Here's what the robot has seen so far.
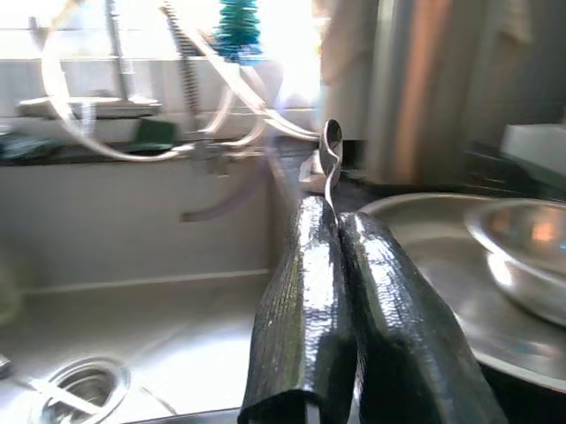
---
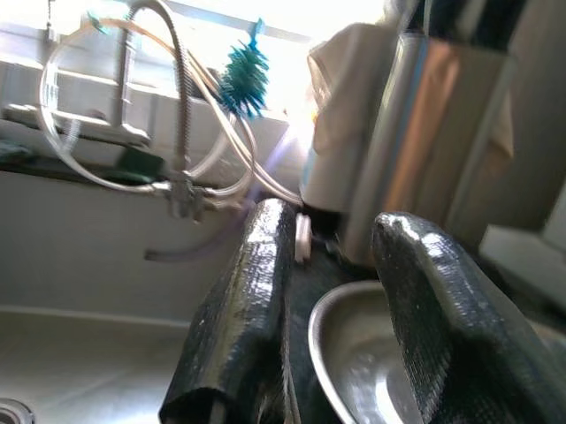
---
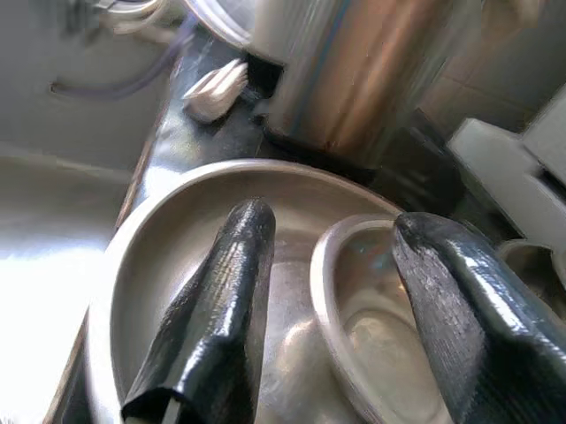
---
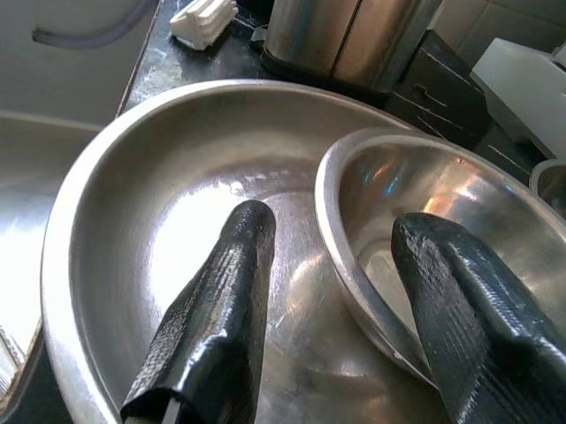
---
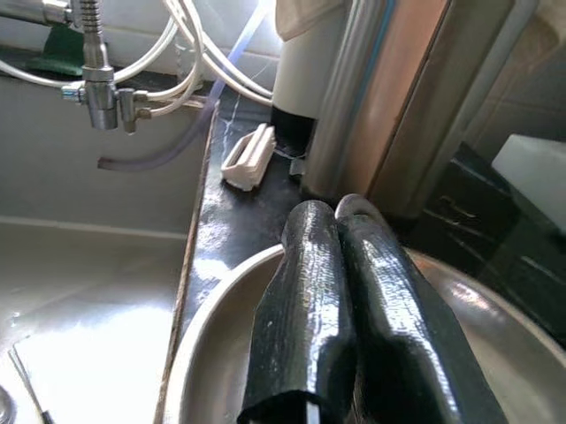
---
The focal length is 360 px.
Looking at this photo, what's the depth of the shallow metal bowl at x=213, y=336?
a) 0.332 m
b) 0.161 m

b

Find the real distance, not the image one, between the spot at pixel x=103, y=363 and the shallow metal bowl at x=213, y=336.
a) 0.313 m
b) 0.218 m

a

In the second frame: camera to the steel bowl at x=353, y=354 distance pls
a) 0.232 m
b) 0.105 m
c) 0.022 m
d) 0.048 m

a

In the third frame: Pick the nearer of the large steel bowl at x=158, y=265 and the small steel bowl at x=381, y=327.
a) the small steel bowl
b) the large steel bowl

b

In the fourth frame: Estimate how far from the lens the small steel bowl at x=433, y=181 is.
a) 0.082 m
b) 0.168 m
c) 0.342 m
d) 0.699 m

b

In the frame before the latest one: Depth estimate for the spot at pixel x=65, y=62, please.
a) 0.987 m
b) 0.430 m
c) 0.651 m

b

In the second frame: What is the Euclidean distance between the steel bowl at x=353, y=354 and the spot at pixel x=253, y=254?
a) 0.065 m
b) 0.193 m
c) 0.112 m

b

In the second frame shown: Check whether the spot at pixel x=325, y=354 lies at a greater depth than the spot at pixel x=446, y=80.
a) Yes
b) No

b

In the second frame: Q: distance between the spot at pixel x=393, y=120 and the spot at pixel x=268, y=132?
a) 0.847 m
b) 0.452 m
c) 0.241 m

c

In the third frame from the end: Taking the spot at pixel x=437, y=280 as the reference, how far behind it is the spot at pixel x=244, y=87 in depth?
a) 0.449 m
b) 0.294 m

b

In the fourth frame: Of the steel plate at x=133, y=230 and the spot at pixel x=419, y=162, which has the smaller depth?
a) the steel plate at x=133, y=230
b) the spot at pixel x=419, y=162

a

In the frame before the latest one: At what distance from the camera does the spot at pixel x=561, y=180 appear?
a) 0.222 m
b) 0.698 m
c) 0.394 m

a

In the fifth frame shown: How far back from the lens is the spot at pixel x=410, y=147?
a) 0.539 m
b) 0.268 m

b

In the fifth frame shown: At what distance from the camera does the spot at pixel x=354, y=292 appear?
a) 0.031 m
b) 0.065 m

b

